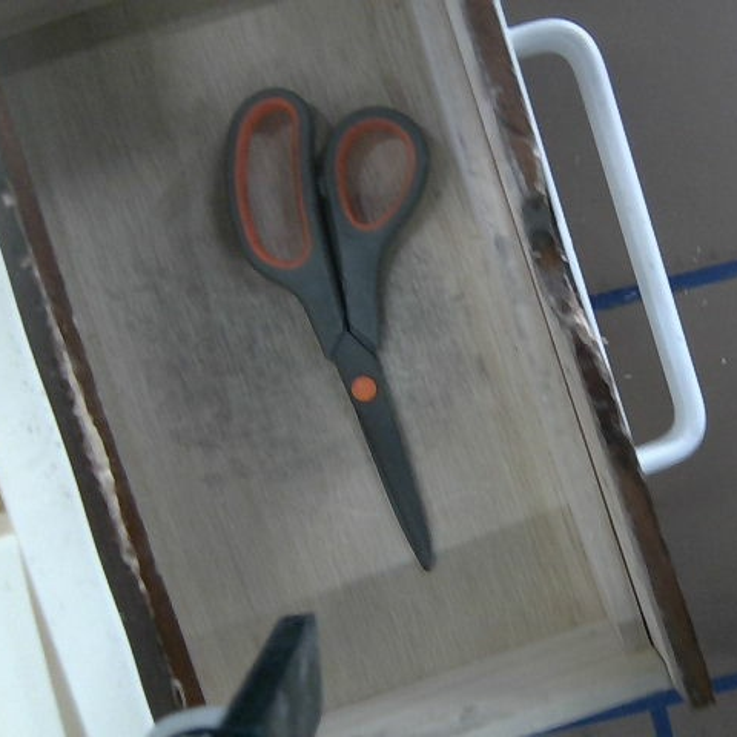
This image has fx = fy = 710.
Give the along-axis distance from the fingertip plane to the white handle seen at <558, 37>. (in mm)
approximately 102 mm
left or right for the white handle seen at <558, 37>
right
